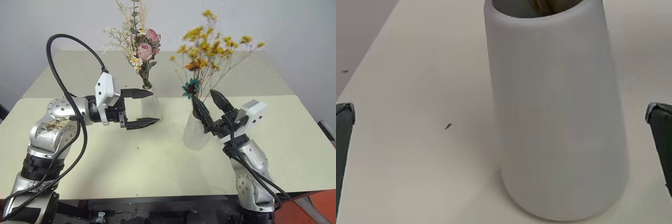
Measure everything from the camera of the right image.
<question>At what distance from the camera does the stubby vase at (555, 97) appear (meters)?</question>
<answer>Approx. 0.219 meters</answer>
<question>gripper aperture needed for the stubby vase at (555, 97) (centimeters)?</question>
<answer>Approx. 6.8 centimeters</answer>
